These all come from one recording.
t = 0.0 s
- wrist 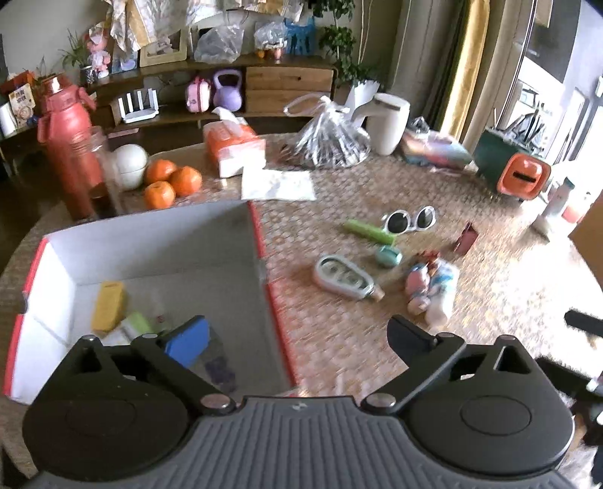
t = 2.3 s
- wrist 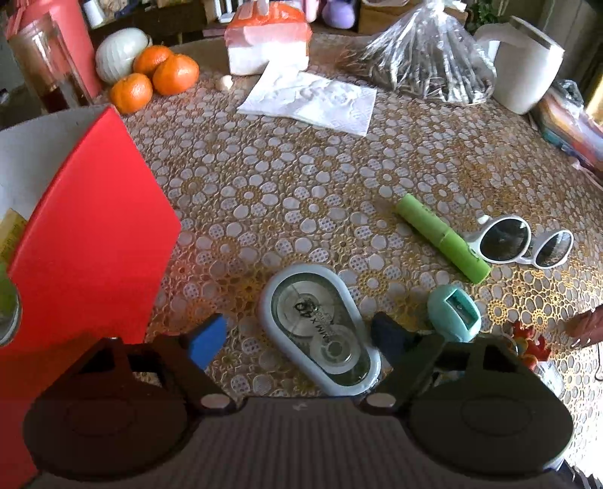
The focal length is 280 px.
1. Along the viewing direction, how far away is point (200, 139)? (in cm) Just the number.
23.1
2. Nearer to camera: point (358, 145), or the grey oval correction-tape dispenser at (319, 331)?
grey oval correction-tape dispenser at (319, 331)
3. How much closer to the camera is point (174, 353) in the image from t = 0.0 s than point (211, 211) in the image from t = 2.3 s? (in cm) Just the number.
10.0
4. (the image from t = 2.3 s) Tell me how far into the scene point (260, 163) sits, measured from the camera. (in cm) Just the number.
21.5
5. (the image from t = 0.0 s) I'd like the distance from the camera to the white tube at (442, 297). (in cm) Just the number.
32.7
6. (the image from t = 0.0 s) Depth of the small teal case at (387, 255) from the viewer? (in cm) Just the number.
38.5
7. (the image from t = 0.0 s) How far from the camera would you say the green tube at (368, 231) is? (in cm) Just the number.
42.6
